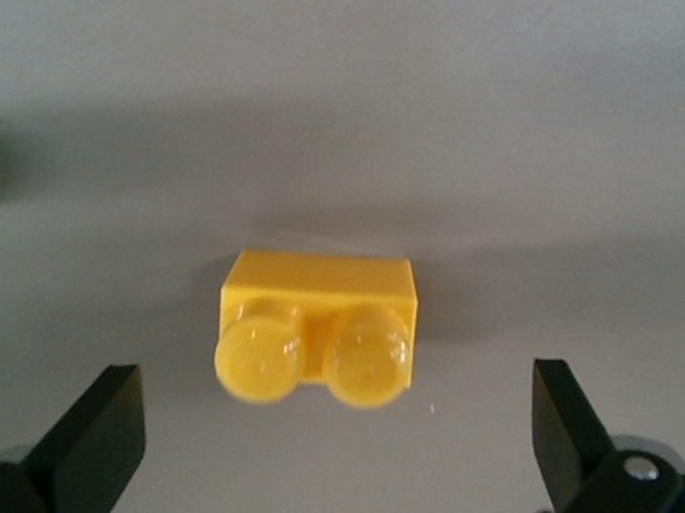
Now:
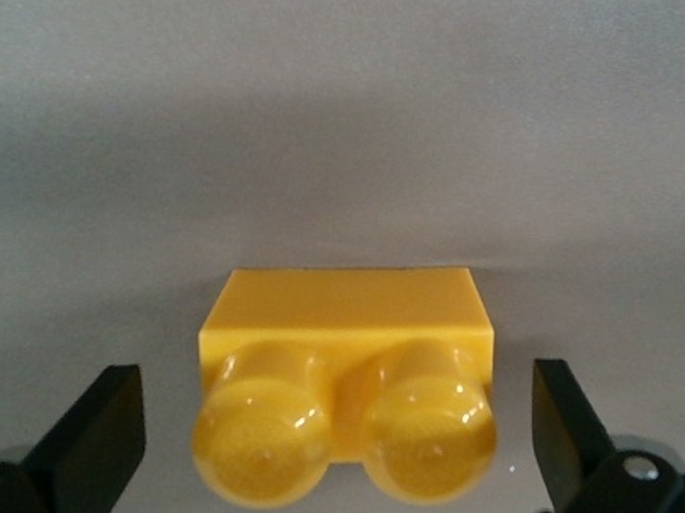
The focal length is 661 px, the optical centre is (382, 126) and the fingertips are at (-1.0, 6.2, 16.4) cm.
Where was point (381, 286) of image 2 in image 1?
[346, 267]
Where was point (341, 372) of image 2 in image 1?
[314, 319]
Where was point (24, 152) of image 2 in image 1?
[99, 154]
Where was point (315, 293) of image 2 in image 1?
[299, 269]
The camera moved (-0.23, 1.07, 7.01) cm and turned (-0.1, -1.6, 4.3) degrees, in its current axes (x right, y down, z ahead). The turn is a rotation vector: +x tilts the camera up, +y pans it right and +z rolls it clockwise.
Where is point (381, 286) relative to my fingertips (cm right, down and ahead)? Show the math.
Match in image 1: (346, 267)
Lens distortion: small, but the point shifts too little to triangulate reliably
Estimated depth ≈ 16.3 cm
Right of the camera = (x - centre x) * depth / focal length = (381 - 382) * 16.3 / 661 = 0.0 cm
Down from the camera = (y - centre y) * depth / focal length = (286 - 126) * 16.3 / 661 = 3.9 cm
Offset = (right, down, depth) - fingertips = (0.0, 3.9, 16.3) - (-1.0, 6.2, 16.4) = (1.0, -2.3, -0.1) cm
Is that point where the fingertips would close? no
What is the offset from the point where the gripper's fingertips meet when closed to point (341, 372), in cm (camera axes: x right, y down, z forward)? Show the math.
Match in image 1: (314, 319)
Lens distortion: small
Corrected for the turn = (314, 319) rotated by (0.1, 1.6, -4.3) degrees = (347, 321)
Parallax in y = 321 - 372 = -51 px
Pixels from centre = 321 - 126 = 195 px
Depth = (focal length * move down - pixels from centre * move ahead) / parallax = (661 * 1.07 - 195 * 7.01) / (-51) = (707.27 - 1366.95) / (-51) = -659.68 / (-51) = 12.9 cm
Right of the camera = (x - centre x) * depth / focal length = (341 - 382) * 12.9 / 661 = -0.8 cm
Down from the camera = (y - centre y) * depth / focal length = (372 - 126) * 12.9 / 661 = 4.8 cm
Offset = (right, down, depth) - fingertips = (-0.8, 4.8, 12.9) - (-1.0, 6.2, 16.4) = (0.2, -1.4, -3.5) cm
Is that point where the fingertips would close? maybe
